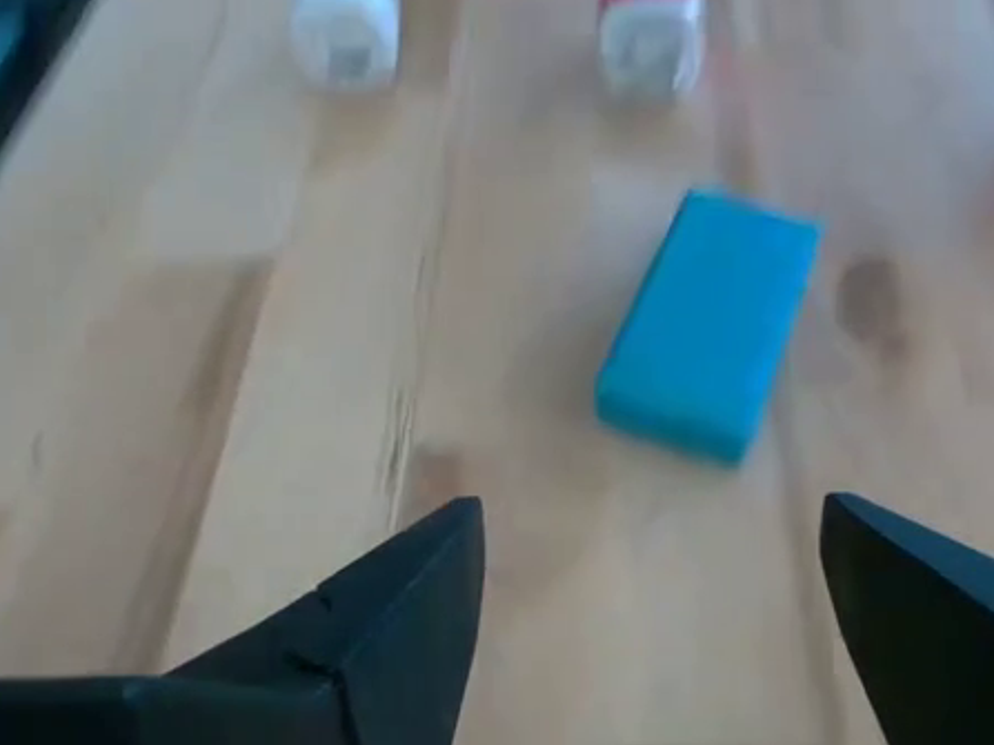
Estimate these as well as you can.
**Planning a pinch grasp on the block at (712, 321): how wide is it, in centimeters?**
3.5 centimeters

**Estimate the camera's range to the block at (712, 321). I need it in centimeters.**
15.9 centimeters

